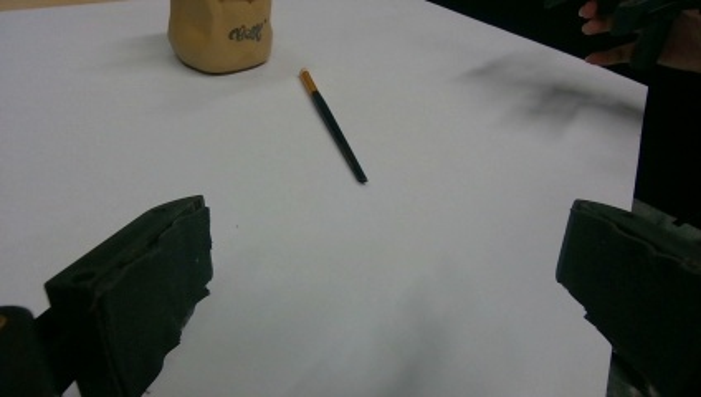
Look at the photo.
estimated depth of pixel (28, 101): 22.0 centimeters
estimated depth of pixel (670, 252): 6.4 centimeters
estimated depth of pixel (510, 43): 53.1 centimeters
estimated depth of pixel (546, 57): 51.7 centimeters
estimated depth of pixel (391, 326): 15.4 centimeters
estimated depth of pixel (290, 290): 15.8 centimeters
